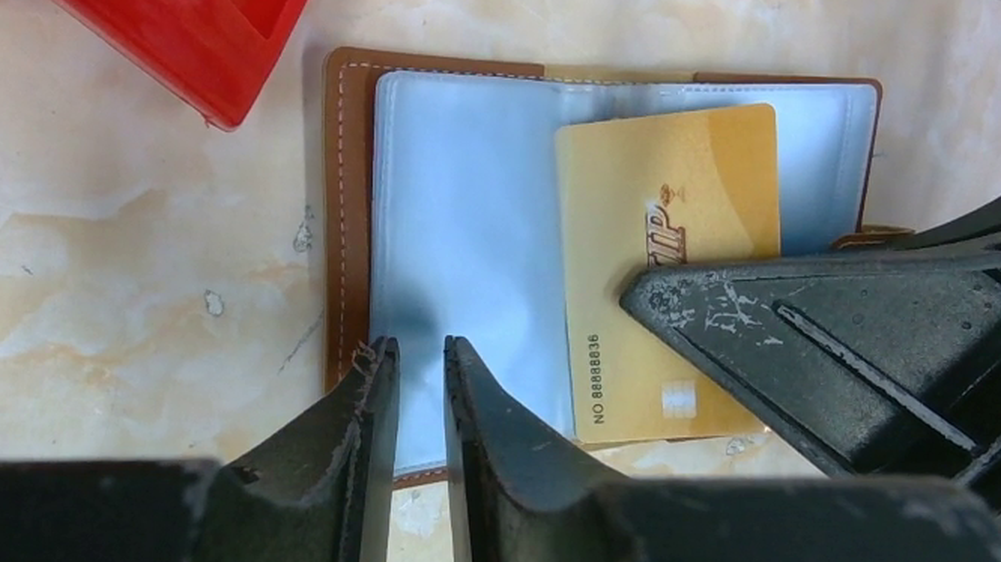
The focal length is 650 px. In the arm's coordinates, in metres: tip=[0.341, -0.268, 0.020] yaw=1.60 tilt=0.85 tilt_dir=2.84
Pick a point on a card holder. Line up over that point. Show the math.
Card holder: pixel (465, 224)
Where the gripper would land: (408, 348)
Error right in the picture ≈ 0.014 m
Error up in the picture ≈ 0.030 m
Picture right, in the arm's axes = (cos(yaw), sin(yaw)) = (cos(1.60), sin(1.60)) = (-0.029, 1.000)
Picture up, in the arm's axes = (-sin(yaw), cos(yaw)) = (-1.000, -0.029)
Move = error right · picture right + error up · picture up = 0.014 · (-0.029, 1.000) + 0.030 · (-1.000, -0.029) = (-0.030, 0.013) m
Goal = tip + move = (0.341, -0.268) + (-0.030, 0.013) = (0.311, -0.255) m
Distance to move = √((-0.030)² + 0.013²) = 0.033 m
Already lined up (within 0.02 m)? 0.033 ≥ 0.02, so no
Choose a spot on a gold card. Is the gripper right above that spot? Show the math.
Gold card: pixel (669, 178)
Where the gripper would land: (408, 348)
Error right in the picture ≈ 0.063 m
Error up in the picture ≈ 0.041 m
Picture right, in the arm's axes = (cos(yaw), sin(yaw)) = (cos(1.60), sin(1.60)) = (-0.029, 1.000)
Picture up, in the arm's axes = (-sin(yaw), cos(yaw)) = (-1.000, -0.029)
Move = error right · picture right + error up · picture up = 0.063 · (-0.029, 1.000) + 0.041 · (-1.000, -0.029) = (-0.043, 0.062) m
Goal = tip + move = (0.341, -0.268) + (-0.043, 0.062) = (0.298, -0.206) m
Distance to move = √((-0.043)² + 0.062²) = 0.075 m
Lined up (within 0.02 m)? 0.075 ≥ 0.02, so no
